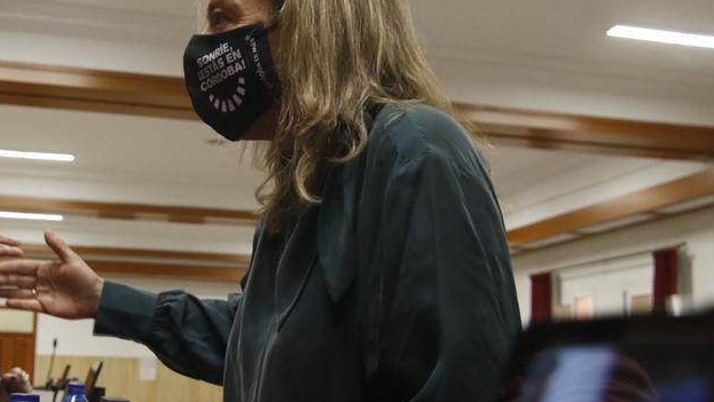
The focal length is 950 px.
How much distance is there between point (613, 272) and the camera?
998 cm

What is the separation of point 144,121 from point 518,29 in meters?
3.23

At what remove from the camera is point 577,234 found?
32.6ft

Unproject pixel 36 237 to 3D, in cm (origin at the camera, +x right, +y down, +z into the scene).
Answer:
(-408, 46, 1168)

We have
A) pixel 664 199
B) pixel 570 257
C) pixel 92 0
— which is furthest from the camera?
pixel 570 257

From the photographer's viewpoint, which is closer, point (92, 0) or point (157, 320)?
point (157, 320)

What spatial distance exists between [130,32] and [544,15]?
2468 millimetres

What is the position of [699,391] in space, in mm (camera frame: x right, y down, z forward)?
(152, 86, 442)

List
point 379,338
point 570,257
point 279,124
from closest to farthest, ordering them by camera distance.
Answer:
point 379,338, point 279,124, point 570,257

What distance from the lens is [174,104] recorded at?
19.5 ft

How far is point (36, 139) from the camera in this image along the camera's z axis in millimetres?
8291

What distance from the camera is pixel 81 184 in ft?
31.6

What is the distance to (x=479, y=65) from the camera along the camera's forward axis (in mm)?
6435

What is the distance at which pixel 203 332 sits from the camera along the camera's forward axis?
5.27ft

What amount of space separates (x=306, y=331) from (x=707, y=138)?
6467mm

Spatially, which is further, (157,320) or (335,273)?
(157,320)

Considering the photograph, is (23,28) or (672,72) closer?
(23,28)

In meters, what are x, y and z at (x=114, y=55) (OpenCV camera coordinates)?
(-1.49, -0.90, 5.75)

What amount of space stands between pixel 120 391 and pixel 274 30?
1356 centimetres

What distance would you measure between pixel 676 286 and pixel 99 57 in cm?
549

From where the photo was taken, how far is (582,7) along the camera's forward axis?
5.65 m

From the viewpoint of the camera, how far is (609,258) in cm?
1001

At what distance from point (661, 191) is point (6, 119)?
18.0ft
